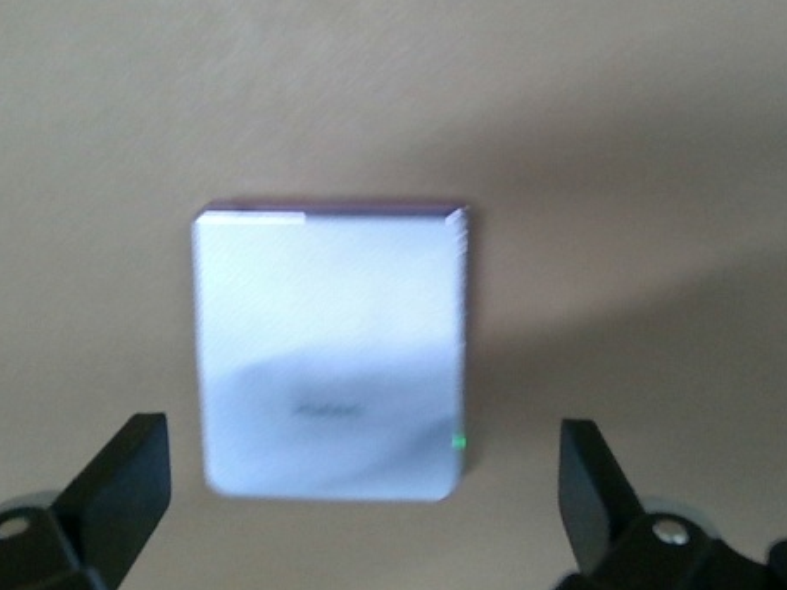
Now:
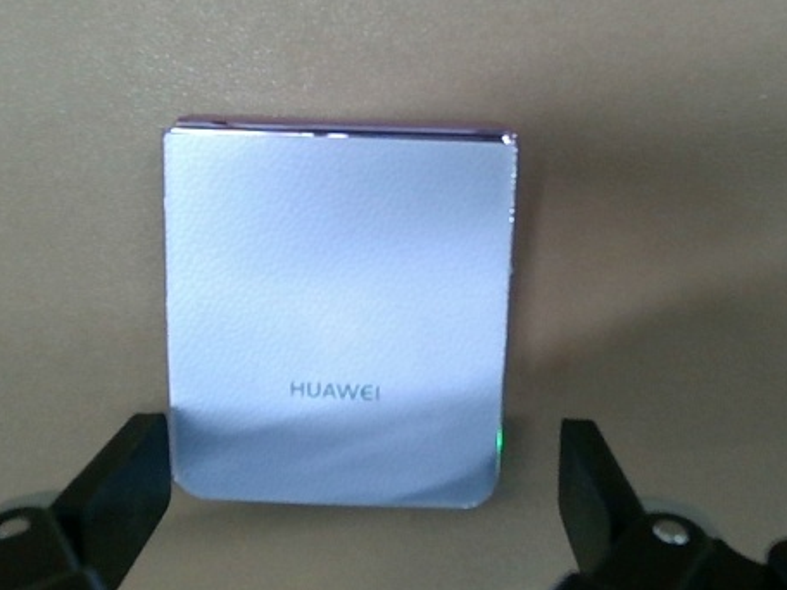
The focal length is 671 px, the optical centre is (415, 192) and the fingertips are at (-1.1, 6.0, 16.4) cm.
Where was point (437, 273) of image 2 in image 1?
[403, 320]
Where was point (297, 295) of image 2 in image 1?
[298, 339]
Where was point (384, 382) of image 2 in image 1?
[366, 403]
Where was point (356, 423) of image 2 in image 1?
[346, 436]
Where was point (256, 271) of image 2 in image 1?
[266, 321]
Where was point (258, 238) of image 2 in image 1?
[267, 297]
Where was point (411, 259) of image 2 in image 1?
[383, 310]
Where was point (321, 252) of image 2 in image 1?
[314, 306]
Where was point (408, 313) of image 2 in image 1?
[382, 350]
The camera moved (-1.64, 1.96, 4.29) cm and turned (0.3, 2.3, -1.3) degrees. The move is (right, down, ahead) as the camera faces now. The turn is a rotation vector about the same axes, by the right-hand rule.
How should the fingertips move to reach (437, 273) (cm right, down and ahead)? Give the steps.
Same point in image 1: (403, 320)
Lens distortion: small
Corrected for the turn = (403, 320) rotated by (-0.3, -2.3, 1.3) degrees = (373, 323)
Disparity in x = 373 − 437 = -64 px
Pixels from centre = 373 − 415 = -42 px
Depth = (focal length × move right − pixels from centre × move ahead) / disparity = (671 × (-1.64) − (-42) × 4.29) / (-64) = (-1100.44 − (-180.18)) / (-64) = -920.26 / (-64) = 14.4 cm
Right of the camera = (x − centre x) × depth / focal length = (437 − 415) × 14.4 / 671 = 0.5 cm
Down from the camera = (y − centre y) × depth / focal length = (273 − 192) × 14.4 / 671 = 1.7 cm
Offset = (right, down, depth) − fingertips = (0.5, 1.7, 14.4) − (-1.1, 6.0, 16.4) = (1.6, -4.3, -2.0) cm
Between the fingers? no
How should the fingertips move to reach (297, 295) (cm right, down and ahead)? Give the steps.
Same point in image 1: (298, 339)
Lens distortion: small
Corrected for the turn = (298, 339) rotated by (-0.3, -2.3, 1.3) degrees = (266, 341)
Disparity in y = 341 − 295 = 46 px
Pixels from centre = 341 − 192 = 149 px
Depth = (focal length × move down − pixels from centre × move ahead) / disparity = (671 × 1.96 − 149 × 4.29) / 46 = (1315.16 − 639.21) / 46 = 675.95 / 46 = 14.7 cm
Right of the camera = (x − centre x) × depth / focal length = (297 − 415) × 14.7 / 671 = -2.6 cm
Down from the camera = (y − centre y) × depth / focal length = (295 − 192) × 14.7 / 671 = 2.3 cm
Offset = (right, down, depth) − fingertips = (-2.6, 2.3, 14.7) − (-1.1, 6.0, 16.4) = (-1.5, -3.7, -1.7) cm
Between the fingers? no
